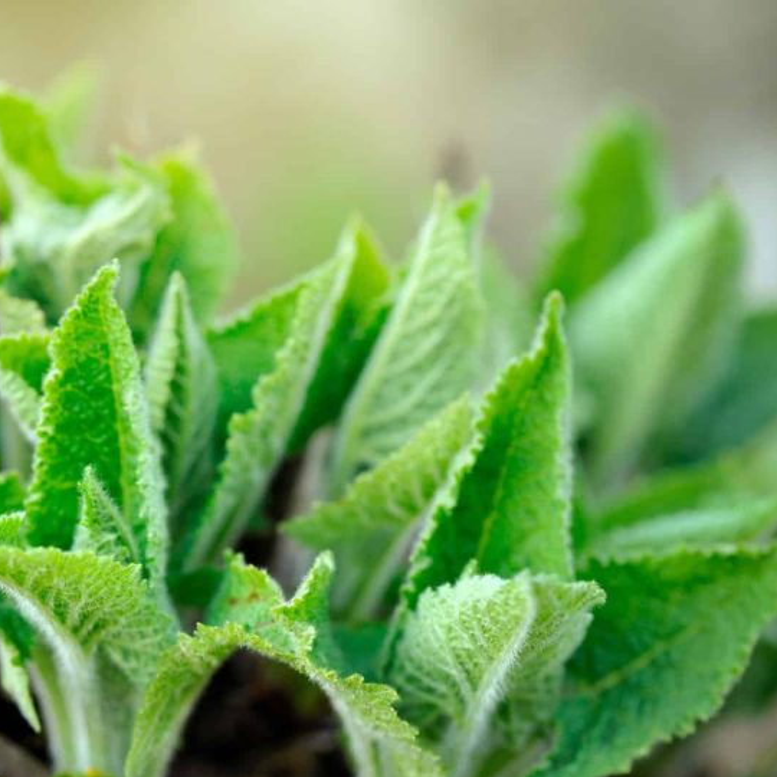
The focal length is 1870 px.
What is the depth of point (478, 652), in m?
0.287
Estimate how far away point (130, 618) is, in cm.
28.7
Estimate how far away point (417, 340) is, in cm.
32.5
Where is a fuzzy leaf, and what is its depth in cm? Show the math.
Location: (98, 430)
Endpoints: (89, 284), (151, 580)
Size in pixels = √((151 − 89)² + (580 − 284)²) = 302 px
Actual size ≈ 4.7 cm
Depth = focal length × actual size / size in pixels = 1870 × 4.7 / 302 = 29.1 cm
